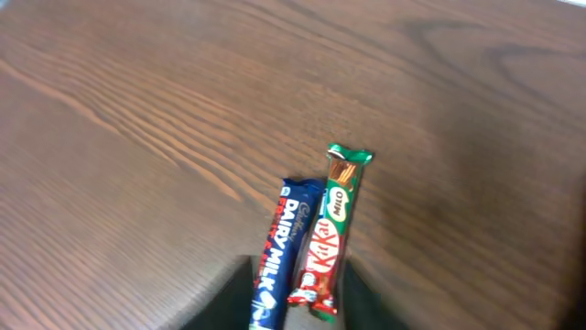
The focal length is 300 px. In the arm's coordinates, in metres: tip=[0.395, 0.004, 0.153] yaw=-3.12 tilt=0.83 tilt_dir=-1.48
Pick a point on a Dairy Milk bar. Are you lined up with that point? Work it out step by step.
Dairy Milk bar: at (281, 252)
Where the gripper would land, going straight down: (307, 277)
Error right in the image ≈ -0.020 m
Error up in the image ≈ 0.017 m
Image right, in the arm's axes = (cos(yaw), sin(yaw)) = (cos(-3.12), sin(-3.12)) = (-1.000, -0.022)
Image up, in the arm's axes = (-sin(yaw), cos(yaw)) = (0.022, -1.000)
Move = error right × image right + error up × image up = -0.020 × (-1.000, -0.022) + 0.017 × (0.022, -1.000) = (0.020, -0.017) m
New position = tip + move = (0.395, 0.004) + (0.020, -0.017) = (0.415, -0.013) m
Distance to move = √(0.020² + (-0.017)²) = 0.026 m
Lined up (within 0.02 m)? 0.026 ≥ 0.02, so no
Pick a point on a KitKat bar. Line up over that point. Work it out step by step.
KitKat bar: at (330, 233)
Where the gripper would land, going straight down: (307, 277)
Error right in the image ≈ 0.020 m
Error up in the image ≈ 0.033 m
Image right, in the arm's axes = (cos(yaw), sin(yaw)) = (cos(-3.12), sin(-3.12)) = (-1.000, -0.022)
Image up, in the arm's axes = (-sin(yaw), cos(yaw)) = (0.022, -1.000)
Move = error right × image right + error up × image up = 0.020 × (-1.000, -0.022) + 0.033 × (0.022, -1.000) = (-0.019, -0.033) m
New position = tip + move = (0.395, 0.004) + (-0.019, -0.033) = (0.376, -0.029) m
Distance to move = √((-0.019)² + (-0.033)²) = 0.038 m
Lined up to begin with (within 0.02 m)? 0.038 ≥ 0.02, so no
